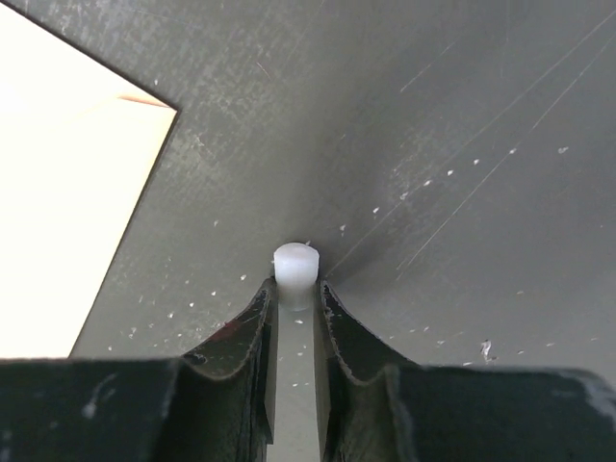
Depth to the envelope, please. Use centimeters. No need to be exact.
Answer: 13 cm.
Straight-line distance, the envelope at (84,134) to the small white cap at (295,260)? Use centimeters. No need to be exact.
Answer: 8 cm.
